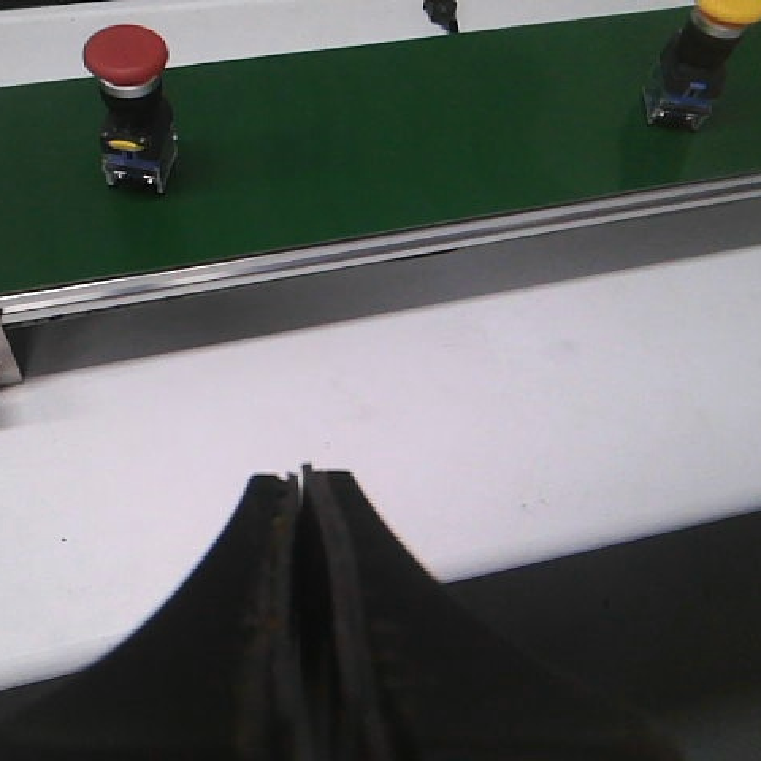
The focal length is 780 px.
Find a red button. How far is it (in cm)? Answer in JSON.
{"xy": [127, 54], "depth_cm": 34.3}
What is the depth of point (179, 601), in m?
0.080
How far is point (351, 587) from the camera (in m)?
0.083
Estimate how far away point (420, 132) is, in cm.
43.7
